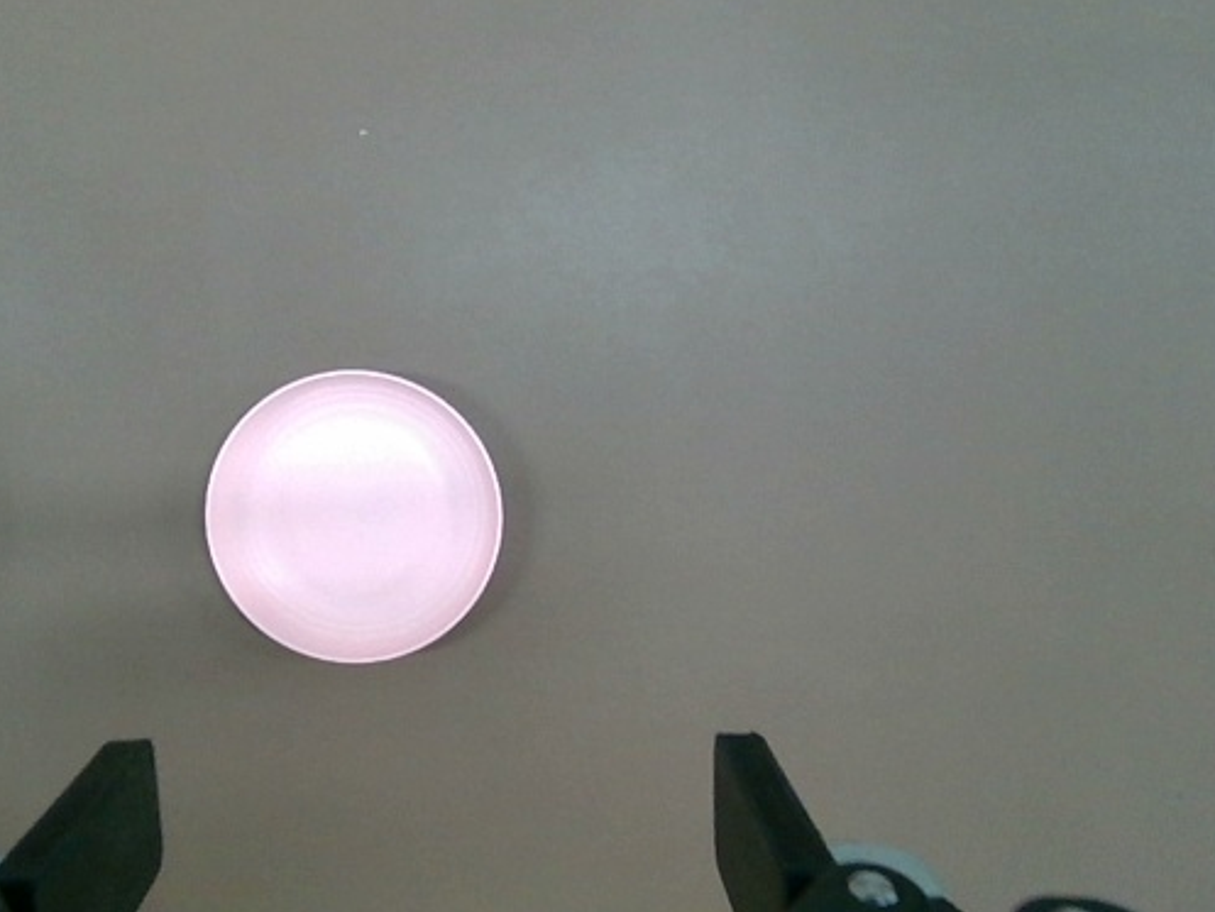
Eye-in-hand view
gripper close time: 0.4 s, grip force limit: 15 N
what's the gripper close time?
0.4 s
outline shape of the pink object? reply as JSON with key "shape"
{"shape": "circle"}
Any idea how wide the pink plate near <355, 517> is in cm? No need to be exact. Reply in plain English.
Edge to edge, the pink plate near <355, 517> spans 20 centimetres.
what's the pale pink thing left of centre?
It looks like a shallow plate or dish.
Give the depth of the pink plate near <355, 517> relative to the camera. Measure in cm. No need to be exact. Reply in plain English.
The distance from the camera to the pink plate near <355, 517> is 64 centimetres.
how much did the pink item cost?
I can't tell its price from a photo.
